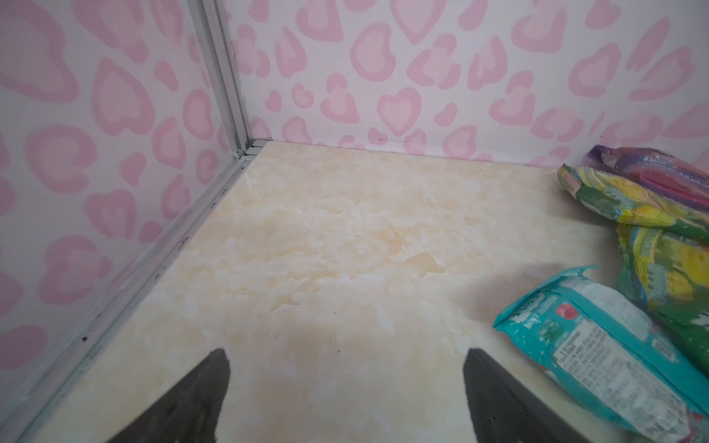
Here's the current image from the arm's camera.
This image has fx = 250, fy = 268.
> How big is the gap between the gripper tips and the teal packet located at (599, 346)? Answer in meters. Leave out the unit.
0.189
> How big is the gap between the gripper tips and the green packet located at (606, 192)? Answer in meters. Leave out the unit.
0.360
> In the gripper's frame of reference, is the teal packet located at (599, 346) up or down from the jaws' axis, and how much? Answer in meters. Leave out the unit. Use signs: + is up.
-0.059
